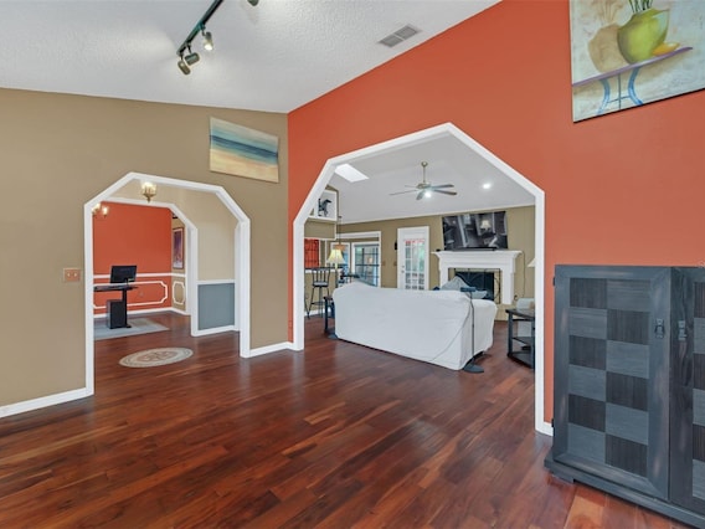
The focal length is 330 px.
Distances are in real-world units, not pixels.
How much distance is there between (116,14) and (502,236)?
7408 mm

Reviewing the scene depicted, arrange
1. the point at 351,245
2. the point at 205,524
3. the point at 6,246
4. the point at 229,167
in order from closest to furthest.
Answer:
the point at 205,524 → the point at 6,246 → the point at 229,167 → the point at 351,245

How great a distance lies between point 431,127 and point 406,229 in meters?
6.11

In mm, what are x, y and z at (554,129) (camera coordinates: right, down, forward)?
(1463, -980, 2421)

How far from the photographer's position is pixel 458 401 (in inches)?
120

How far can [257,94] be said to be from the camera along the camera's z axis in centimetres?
381

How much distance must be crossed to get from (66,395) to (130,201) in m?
4.12

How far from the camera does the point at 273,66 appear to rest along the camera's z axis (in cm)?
318

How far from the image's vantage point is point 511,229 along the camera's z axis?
7.45 m

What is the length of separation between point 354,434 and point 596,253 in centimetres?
213

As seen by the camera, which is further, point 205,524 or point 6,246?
point 6,246

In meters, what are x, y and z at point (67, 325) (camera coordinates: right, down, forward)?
(-2.66, 0.57, 3.00)

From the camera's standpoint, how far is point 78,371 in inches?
120

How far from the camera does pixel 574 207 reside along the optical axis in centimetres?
234

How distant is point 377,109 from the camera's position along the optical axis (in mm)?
3529

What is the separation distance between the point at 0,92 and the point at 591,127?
4.60m

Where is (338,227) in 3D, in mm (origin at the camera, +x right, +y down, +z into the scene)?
(-466, -1159, 10351)

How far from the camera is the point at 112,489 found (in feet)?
6.04

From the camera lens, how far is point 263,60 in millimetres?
3039

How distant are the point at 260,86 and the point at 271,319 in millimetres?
2931

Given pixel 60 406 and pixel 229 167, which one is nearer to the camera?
pixel 60 406

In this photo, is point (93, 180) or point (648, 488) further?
point (93, 180)

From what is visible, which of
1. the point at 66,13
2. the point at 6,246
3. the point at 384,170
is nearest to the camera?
the point at 66,13
